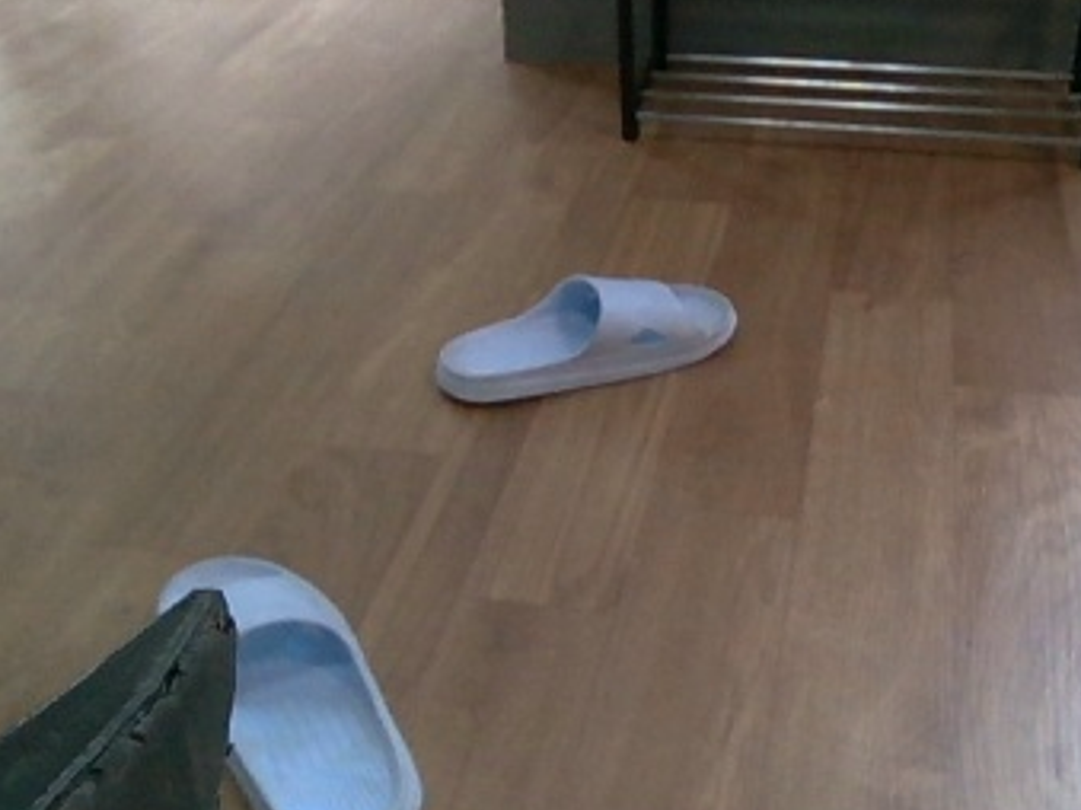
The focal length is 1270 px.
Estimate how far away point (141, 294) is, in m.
1.16
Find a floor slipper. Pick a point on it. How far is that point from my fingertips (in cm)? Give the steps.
Where the fingertips would meet: at (757, 635), depth ≈ 10.0 cm
Floor slipper: at (597, 333), depth ≈ 99.6 cm
Ahead = object depth - fingertip depth = 99.6 - 10.0 = 89.6 cm
Right of the fingertips ≈ -5.5 cm
Down from the fingertips ≈ -3.6 cm
Distance = sqrt(ahead^2 + right^2 + down^2) = sqrt(89.6^2 + (-5.5)^2 + (-3.6)^2) = 89.8 cm
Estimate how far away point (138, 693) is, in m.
0.08
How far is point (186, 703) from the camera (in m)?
0.09
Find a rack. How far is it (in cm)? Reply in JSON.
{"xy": [830, 97], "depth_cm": 148.0}
